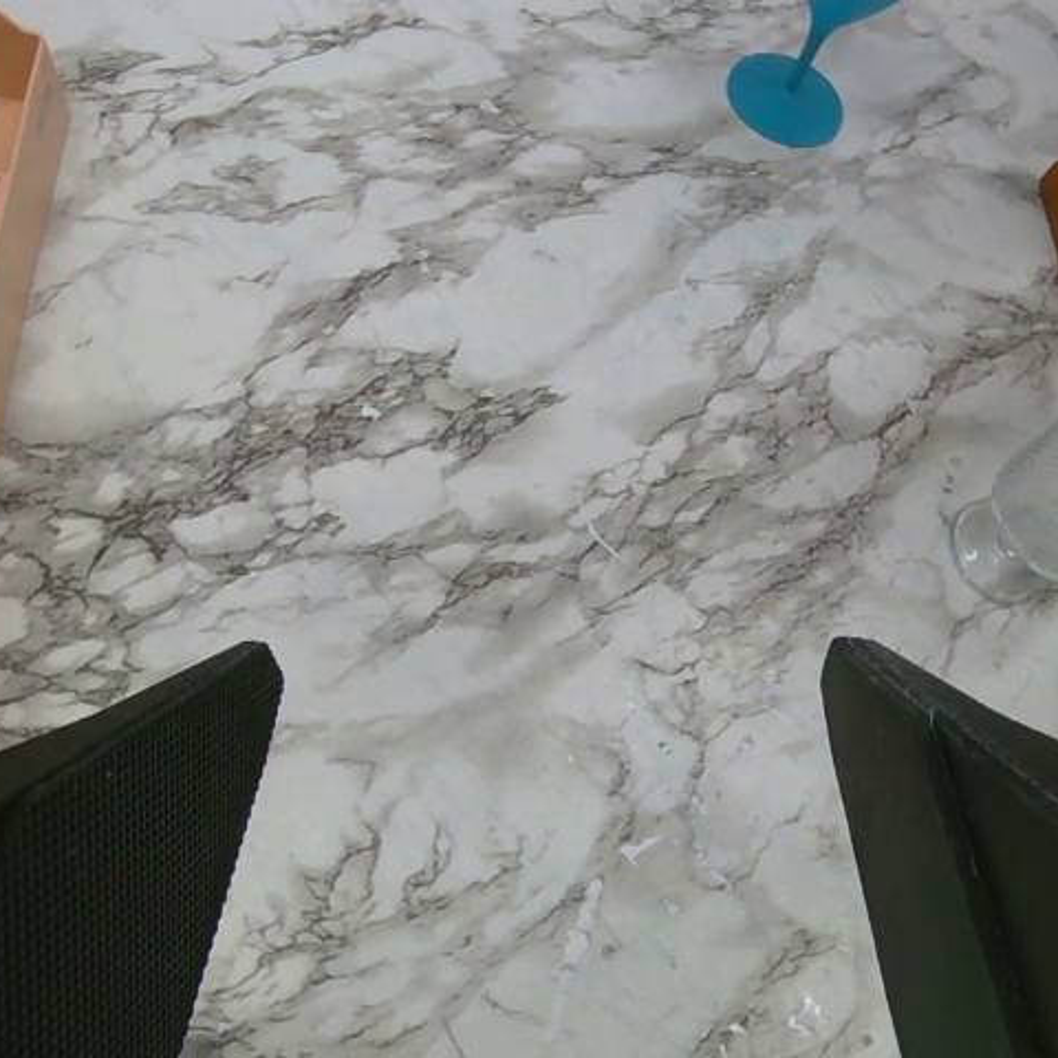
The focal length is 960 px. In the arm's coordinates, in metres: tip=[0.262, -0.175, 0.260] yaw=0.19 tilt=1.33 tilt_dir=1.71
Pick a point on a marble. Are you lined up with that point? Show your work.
Marble: pixel (530, 384)
Spot straight below the gripper: (439, 865)
Gap right in the picture ≈ 0.028 m
Gap up in the picture ≈ 0.221 m
Picture right, in the arm's axes = (cos(yaw), sin(yaw)) = (cos(0.19), sin(0.19)) = (0.982, 0.189)
Picture up, in the arm's axes = (-sin(yaw), cos(yaw)) = (-0.189, 0.982)
Move = gap right · picture right + gap up · picture up = 0.028 · (0.982, 0.189) + 0.221 · (-0.189, 0.982) = (-0.014, 0.222) m
New position = tip + move = (0.262, -0.175) + (-0.014, 0.222) = (0.248, 0.047) m
Length of the move = √((-0.014)² + 0.222²) = 0.222 m
Lined up (within 0.02 m)? 0.222 ≥ 0.02, so no
